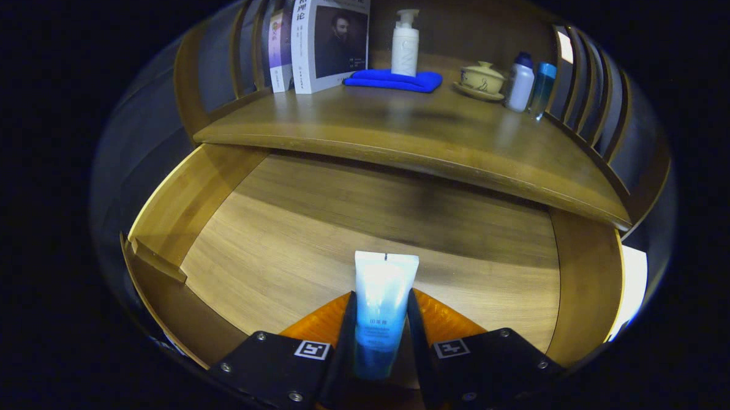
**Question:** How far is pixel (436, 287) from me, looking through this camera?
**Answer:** approx. 6.6 inches

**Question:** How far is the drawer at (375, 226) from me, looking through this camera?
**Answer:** approx. 8.8 inches

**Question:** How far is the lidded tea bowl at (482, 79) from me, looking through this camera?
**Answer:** approx. 7.8 inches

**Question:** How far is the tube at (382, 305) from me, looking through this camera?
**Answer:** approx. 4.5 inches

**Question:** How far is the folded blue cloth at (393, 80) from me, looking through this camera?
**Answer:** approx. 9.3 inches

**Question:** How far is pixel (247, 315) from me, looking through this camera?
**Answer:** approx. 5.7 inches

